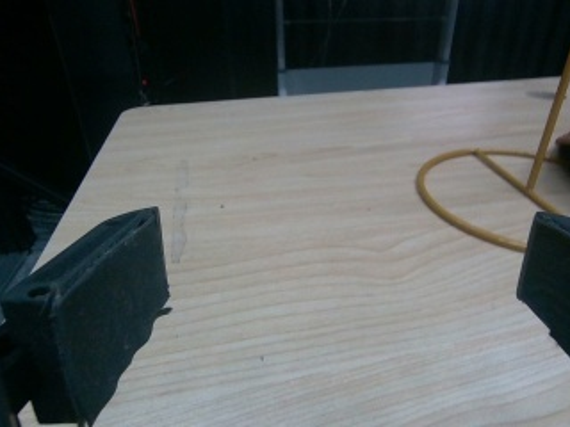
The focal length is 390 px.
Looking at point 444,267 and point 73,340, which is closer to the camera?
point 73,340

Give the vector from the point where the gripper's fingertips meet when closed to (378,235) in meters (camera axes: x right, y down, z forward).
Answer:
(0.044, 0.007, 0.132)

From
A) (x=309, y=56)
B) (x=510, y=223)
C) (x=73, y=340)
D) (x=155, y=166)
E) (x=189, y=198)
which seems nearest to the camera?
(x=73, y=340)

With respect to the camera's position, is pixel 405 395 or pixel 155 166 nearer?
pixel 405 395

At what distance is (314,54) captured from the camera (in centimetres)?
173.9

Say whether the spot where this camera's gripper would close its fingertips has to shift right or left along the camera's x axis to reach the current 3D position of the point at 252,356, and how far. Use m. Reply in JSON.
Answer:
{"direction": "left", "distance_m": 0.030}

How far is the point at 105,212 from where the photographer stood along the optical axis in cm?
28.8

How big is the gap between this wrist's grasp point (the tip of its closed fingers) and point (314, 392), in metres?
0.076

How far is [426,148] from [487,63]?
226.1 centimetres

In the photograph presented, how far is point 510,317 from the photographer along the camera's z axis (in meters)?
0.180

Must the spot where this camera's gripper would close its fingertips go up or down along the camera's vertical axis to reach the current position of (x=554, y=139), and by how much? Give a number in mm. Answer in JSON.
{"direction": "up", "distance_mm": 81}

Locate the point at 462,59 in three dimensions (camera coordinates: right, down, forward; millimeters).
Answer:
(1019, -886, 2160)

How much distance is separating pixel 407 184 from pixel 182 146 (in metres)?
0.221

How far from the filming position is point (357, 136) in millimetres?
397

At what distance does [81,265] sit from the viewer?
0.069 metres

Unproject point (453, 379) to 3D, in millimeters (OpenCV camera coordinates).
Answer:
(69, 68, 154)

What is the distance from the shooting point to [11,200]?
1.119 meters

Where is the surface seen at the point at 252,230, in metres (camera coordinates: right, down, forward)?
(-0.021, 0.011, 0.257)

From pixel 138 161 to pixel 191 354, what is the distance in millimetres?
242

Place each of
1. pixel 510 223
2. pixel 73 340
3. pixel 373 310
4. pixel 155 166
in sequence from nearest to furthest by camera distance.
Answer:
1. pixel 73 340
2. pixel 373 310
3. pixel 510 223
4. pixel 155 166

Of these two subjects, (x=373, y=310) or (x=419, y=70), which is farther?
(x=419, y=70)

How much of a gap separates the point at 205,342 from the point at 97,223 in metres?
0.144

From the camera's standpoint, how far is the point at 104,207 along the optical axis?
0.295 metres

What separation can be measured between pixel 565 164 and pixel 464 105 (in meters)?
0.182

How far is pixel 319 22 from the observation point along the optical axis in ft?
5.491

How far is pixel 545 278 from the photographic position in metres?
0.084

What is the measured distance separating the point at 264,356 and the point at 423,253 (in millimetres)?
114
